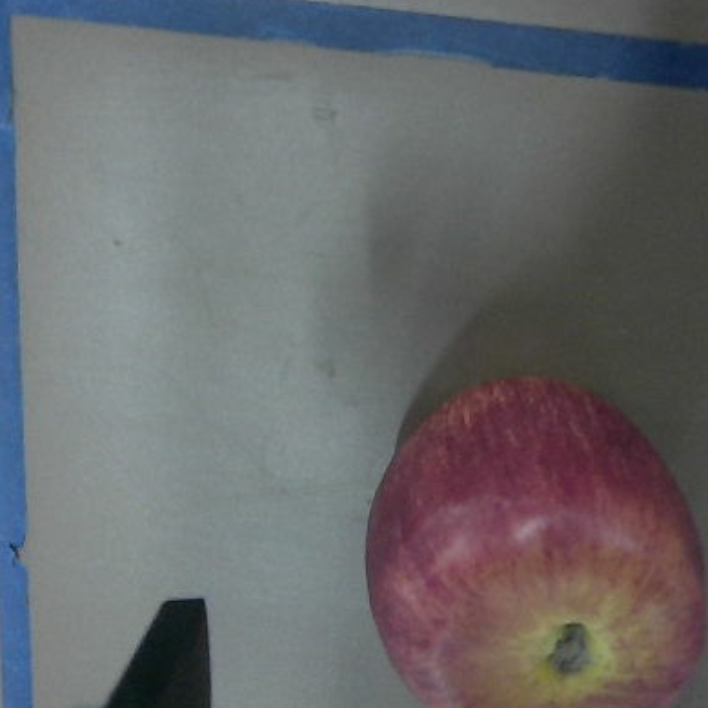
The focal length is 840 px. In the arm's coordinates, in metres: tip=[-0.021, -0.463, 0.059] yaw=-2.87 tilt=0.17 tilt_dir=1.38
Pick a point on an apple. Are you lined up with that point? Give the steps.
Apple: pixel (537, 572)
Going straight down, the gripper lands at: (460, 597)
Offset right in the image ≈ 0.015 m
Offset up in the image ≈ 0.006 m
Image right, in the arm's axes = (cos(yaw), sin(yaw)) = (cos(-2.87), sin(-2.87)) = (-0.963, -0.268)
Image up, in the arm's axes = (-sin(yaw), cos(yaw)) = (0.268, -0.963)
Move = offset right · image right + offset up · image up = 0.015 · (-0.963, -0.268) + 0.006 · (0.268, -0.963) = (-0.013, -0.010) m
New position = tip + move = (-0.021, -0.463) + (-0.013, -0.010) = (-0.034, -0.473) m
Distance to move = √((-0.013)² + (-0.010)²) = 0.016 m
Lined up (within 0.02 m)? 0.016 < 0.02, so yes
